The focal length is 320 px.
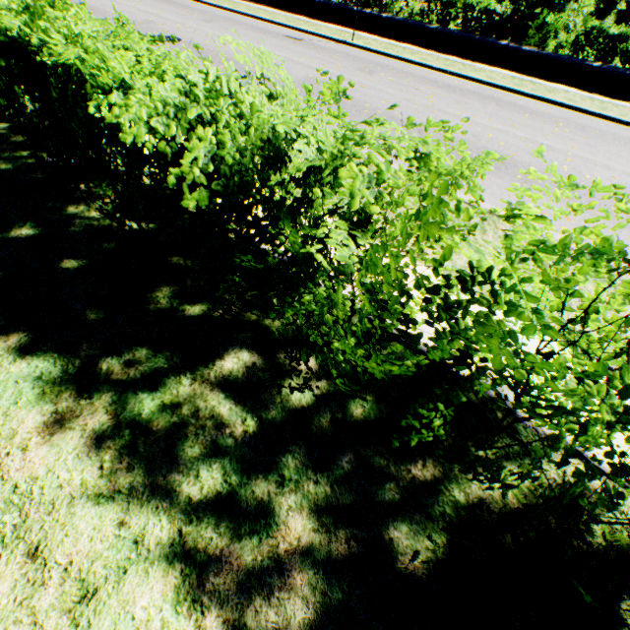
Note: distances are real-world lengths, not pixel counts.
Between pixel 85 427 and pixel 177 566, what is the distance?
1.14m

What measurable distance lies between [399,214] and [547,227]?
38.0 inches

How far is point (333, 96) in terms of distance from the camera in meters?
2.14

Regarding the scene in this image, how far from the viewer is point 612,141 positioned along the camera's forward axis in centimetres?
815

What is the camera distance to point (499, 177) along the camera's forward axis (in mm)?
5871

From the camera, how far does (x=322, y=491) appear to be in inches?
83.8

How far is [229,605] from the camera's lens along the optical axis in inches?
67.6

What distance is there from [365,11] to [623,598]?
20675mm

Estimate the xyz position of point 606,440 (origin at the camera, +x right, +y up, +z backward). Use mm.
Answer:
(2184, -939, -2357)

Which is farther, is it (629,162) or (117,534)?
(629,162)

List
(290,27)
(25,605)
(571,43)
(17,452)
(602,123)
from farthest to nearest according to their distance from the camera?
(290,27) > (571,43) > (602,123) > (17,452) > (25,605)

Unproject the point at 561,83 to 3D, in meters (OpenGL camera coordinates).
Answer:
(9.42, 8.86, -12.04)

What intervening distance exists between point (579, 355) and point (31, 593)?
344 cm

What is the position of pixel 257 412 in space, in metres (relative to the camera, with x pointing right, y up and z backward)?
(-0.45, -0.76, -2.44)

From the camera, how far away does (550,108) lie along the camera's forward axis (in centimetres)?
973

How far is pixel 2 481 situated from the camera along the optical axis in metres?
1.97

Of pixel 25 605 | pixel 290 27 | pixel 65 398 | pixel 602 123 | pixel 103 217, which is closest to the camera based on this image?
pixel 25 605

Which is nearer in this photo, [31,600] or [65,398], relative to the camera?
[31,600]

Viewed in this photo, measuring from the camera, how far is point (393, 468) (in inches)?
89.7

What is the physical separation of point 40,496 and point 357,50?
1613 cm

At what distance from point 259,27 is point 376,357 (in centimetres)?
1769

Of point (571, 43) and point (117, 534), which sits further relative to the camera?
point (571, 43)

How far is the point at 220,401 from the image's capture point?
247 cm
